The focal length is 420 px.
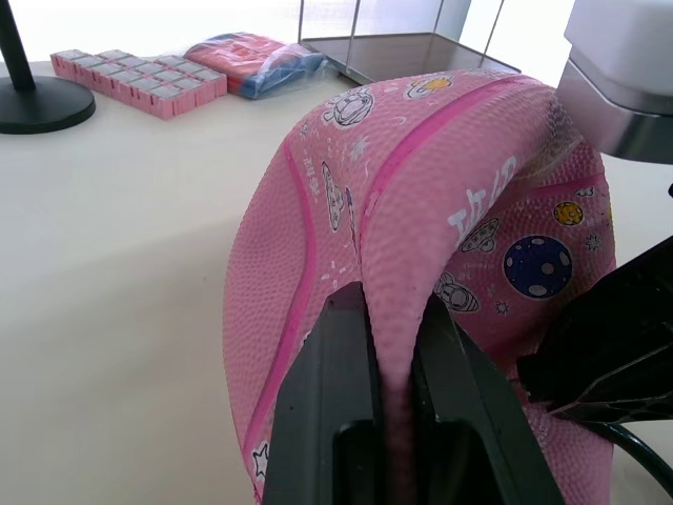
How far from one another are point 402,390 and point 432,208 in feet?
0.10

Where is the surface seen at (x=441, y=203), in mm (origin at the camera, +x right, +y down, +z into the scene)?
(17, -8, 70)

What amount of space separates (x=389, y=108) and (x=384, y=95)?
11 mm

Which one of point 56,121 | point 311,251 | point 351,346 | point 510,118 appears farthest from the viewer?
point 56,121

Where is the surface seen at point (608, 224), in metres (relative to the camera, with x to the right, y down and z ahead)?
(0.085, -0.008, 0.134)

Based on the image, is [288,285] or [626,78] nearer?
[626,78]

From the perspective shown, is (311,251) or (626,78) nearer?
(626,78)

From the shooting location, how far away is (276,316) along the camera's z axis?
130 mm

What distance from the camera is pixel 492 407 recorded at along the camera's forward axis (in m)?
0.06

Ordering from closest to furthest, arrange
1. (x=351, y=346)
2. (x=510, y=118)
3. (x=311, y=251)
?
(x=351, y=346) → (x=510, y=118) → (x=311, y=251)

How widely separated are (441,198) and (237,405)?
0.10m

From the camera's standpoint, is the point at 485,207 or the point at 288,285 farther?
the point at 288,285

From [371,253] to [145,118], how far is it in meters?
0.38

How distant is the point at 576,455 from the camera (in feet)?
0.43

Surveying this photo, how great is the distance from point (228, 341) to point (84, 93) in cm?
35.2

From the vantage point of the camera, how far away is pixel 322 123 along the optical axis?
0.399 ft

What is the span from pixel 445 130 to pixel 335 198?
0.04 meters

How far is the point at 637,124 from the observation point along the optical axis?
0.07m

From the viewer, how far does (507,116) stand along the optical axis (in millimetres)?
86

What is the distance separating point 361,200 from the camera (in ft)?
0.27

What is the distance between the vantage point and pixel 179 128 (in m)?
0.38

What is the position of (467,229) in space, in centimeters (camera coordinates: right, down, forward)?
(2.2, -0.3, 7.3)

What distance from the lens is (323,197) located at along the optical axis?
0.12 metres
